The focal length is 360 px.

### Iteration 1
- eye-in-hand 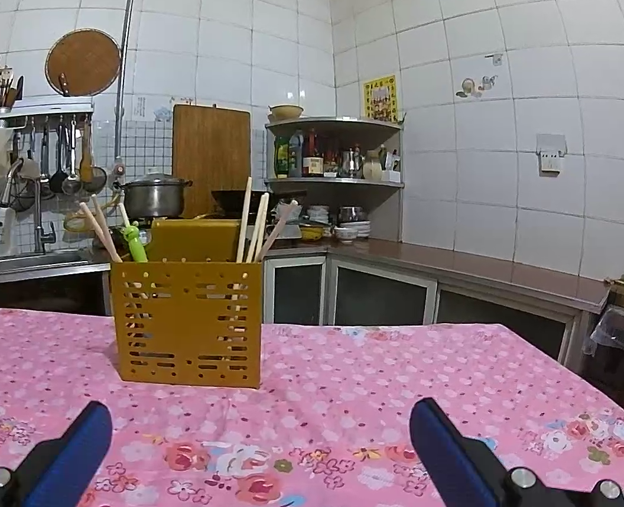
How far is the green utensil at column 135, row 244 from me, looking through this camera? about 370 mm
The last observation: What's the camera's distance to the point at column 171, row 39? about 1561 mm

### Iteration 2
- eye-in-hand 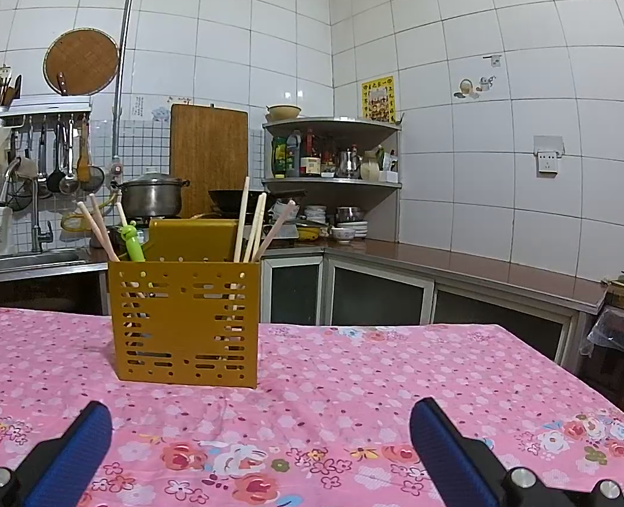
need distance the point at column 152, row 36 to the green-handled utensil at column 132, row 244 about 1689 mm
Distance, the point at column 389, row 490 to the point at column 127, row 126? about 1755 mm
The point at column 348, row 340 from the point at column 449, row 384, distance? about 168 mm

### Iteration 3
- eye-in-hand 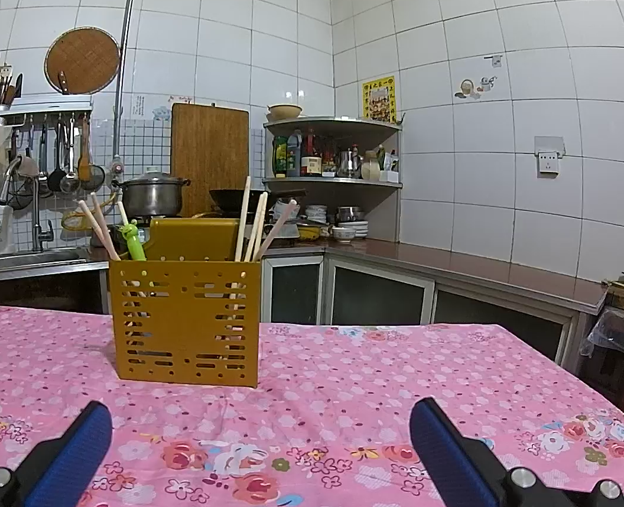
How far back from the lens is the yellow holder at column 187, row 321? about 337 mm
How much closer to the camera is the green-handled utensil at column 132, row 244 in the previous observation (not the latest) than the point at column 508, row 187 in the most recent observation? 1094 mm
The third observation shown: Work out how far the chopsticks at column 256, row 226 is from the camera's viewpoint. about 416 mm
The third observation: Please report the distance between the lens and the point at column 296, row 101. about 2097 mm
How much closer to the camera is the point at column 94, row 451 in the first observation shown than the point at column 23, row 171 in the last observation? 961 mm
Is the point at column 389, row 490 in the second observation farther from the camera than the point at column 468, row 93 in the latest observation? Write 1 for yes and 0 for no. 0
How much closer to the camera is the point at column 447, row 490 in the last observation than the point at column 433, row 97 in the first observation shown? 1639 mm
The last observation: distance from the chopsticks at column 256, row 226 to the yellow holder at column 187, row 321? about 138 mm
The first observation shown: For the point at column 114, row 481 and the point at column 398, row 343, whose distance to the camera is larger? the point at column 398, row 343
